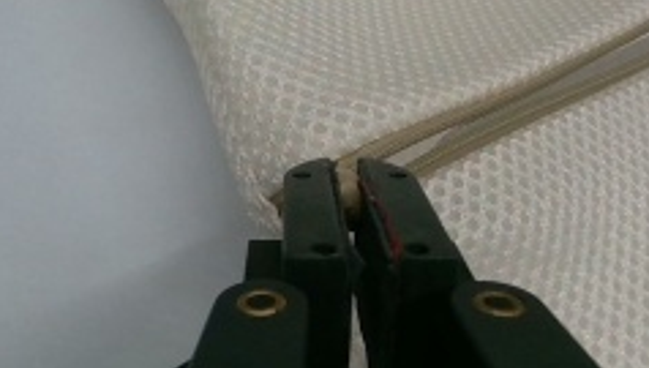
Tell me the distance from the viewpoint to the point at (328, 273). ~3.1 in.
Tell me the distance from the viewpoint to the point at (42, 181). ~6.0 in.
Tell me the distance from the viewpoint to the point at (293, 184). ~3.9 in.
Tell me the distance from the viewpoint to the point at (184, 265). ~5.9 in.
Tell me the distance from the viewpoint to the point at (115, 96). ~6.7 in.
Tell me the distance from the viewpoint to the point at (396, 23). ~7.5 in.
